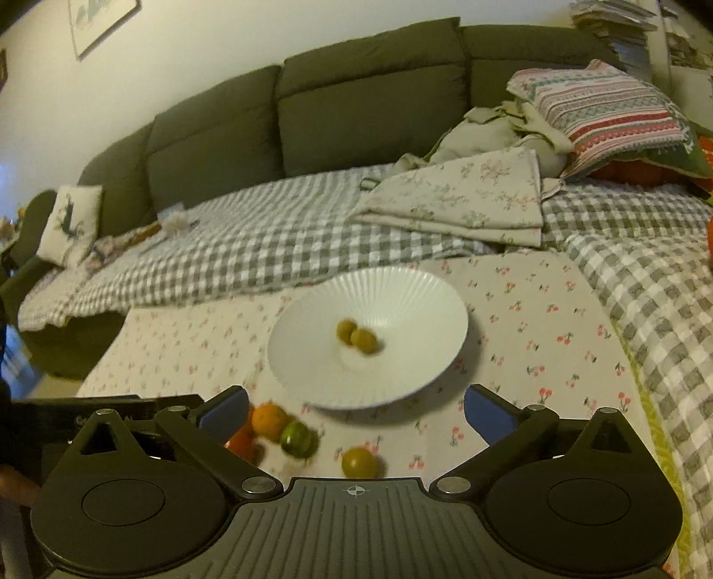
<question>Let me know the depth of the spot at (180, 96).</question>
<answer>1034 mm</answer>
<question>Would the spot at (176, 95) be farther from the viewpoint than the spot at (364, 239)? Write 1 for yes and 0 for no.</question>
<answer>1</answer>
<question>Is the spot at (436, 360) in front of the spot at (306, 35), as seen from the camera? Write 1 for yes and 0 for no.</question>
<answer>1</answer>
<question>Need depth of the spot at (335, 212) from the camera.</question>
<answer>584 mm</answer>
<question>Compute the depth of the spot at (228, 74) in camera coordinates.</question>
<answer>985 mm</answer>
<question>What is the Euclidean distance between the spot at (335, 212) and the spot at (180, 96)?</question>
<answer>1094 mm</answer>
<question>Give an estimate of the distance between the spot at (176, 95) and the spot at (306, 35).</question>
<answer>602 mm</answer>
